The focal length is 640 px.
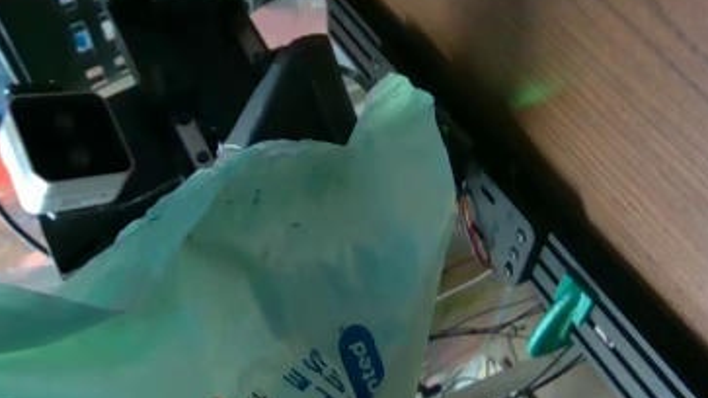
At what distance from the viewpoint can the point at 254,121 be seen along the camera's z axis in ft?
0.678

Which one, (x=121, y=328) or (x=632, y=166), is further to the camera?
(x=632, y=166)

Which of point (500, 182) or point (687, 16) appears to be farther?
point (500, 182)

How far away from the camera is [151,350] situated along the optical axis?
0.218ft

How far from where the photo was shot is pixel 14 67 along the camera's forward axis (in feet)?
1.139

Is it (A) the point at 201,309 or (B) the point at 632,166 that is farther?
(B) the point at 632,166

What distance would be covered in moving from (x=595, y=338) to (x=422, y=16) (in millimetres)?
248

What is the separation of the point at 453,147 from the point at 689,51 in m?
0.172

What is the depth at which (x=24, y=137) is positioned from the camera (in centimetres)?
22.6

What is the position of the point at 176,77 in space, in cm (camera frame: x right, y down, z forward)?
(-7.8, -5.4, 27.2)

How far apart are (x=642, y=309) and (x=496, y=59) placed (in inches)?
6.59

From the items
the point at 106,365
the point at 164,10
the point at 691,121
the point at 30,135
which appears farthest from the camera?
the point at 691,121

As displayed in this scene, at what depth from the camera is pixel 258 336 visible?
0.073 m

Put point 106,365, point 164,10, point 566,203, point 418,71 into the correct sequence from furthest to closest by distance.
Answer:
1. point 418,71
2. point 566,203
3. point 164,10
4. point 106,365

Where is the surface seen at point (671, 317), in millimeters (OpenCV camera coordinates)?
(163, 62, 359)

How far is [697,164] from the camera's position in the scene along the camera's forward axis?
1.013 ft

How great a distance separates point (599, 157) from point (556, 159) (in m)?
0.038

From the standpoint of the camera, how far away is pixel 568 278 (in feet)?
1.271

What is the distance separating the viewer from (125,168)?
0.248 m

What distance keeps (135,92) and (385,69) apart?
26.0 centimetres

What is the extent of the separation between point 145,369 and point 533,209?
36.5 centimetres

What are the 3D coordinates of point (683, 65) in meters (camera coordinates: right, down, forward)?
(0.136, -0.056, 0.296)

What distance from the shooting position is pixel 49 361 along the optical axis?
64 millimetres
